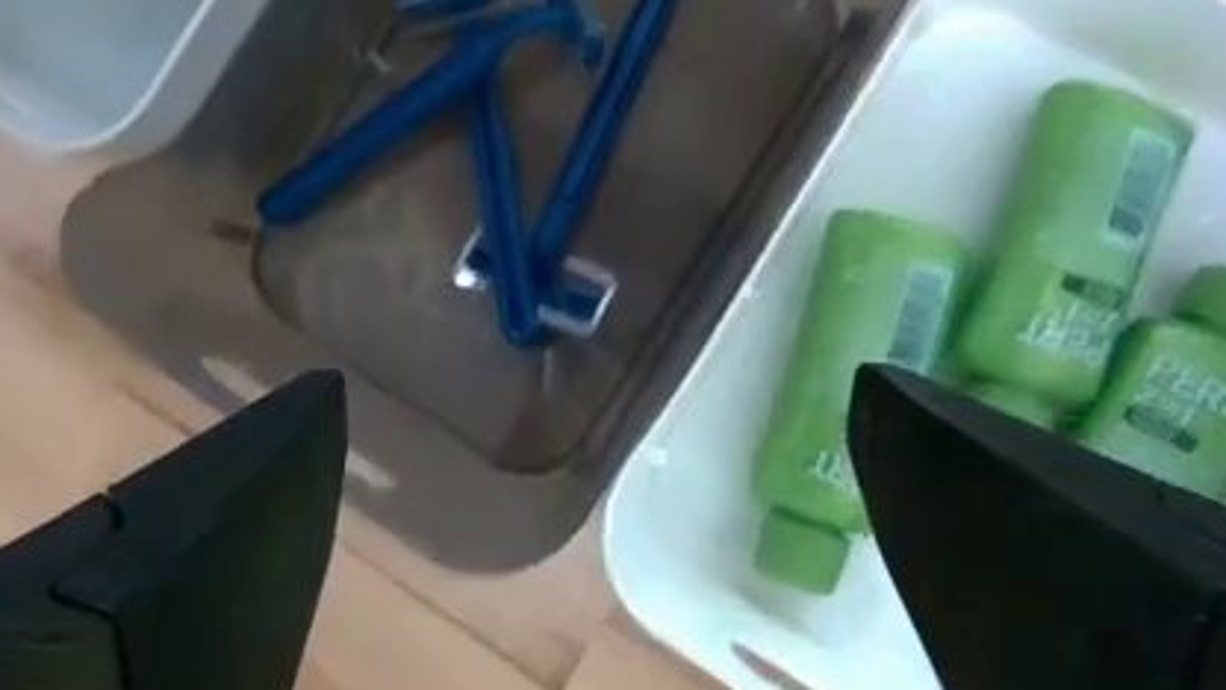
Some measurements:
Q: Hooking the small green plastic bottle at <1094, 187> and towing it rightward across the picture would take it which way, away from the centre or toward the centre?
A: away from the centre
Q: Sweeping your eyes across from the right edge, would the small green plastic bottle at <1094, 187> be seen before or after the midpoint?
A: before
